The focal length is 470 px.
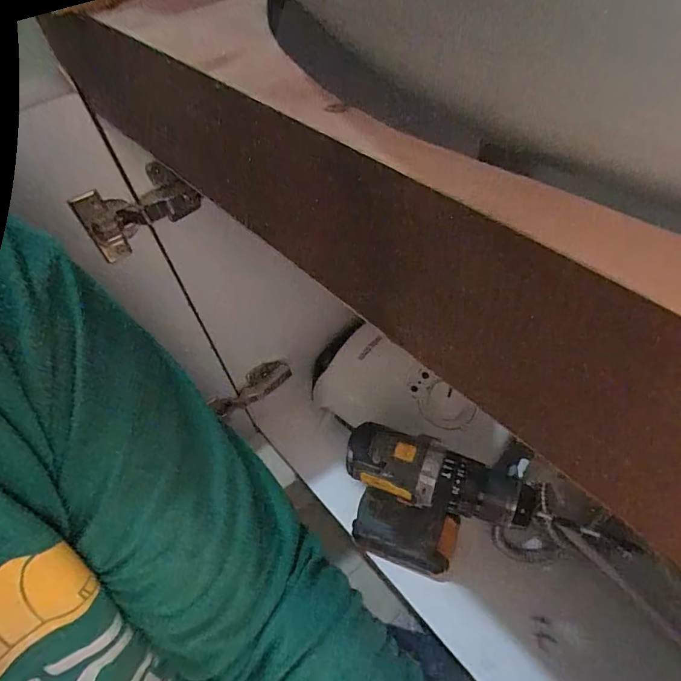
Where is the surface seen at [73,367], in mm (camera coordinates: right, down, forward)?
(-109, 11, 193)

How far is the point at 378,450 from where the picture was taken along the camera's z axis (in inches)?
16.51

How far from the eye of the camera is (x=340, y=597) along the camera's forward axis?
0.27m

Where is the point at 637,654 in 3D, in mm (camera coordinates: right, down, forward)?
(302, 320, 481)

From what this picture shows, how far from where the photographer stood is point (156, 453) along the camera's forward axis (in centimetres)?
22.5

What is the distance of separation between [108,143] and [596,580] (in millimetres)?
615

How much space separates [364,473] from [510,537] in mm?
232

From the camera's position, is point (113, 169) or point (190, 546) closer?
point (190, 546)

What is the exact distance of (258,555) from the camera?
0.26 meters

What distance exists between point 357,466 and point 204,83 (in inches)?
13.03

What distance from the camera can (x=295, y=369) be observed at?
2.166 ft

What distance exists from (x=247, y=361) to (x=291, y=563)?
1.212 ft

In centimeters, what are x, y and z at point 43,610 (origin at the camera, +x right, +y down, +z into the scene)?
(-12.6, 11.5, 20.0)

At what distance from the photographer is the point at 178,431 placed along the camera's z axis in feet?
0.78

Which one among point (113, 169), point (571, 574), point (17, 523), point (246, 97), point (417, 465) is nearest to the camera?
point (246, 97)

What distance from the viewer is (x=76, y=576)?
7.99 inches

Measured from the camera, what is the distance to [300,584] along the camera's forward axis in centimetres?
26.9

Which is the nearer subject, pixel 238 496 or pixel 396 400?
pixel 238 496

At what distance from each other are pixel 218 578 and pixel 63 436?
0.11 metres

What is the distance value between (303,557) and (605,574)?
15.24 inches

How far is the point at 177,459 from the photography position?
0.768 ft

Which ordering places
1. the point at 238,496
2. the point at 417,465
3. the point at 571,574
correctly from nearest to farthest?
the point at 238,496
the point at 417,465
the point at 571,574
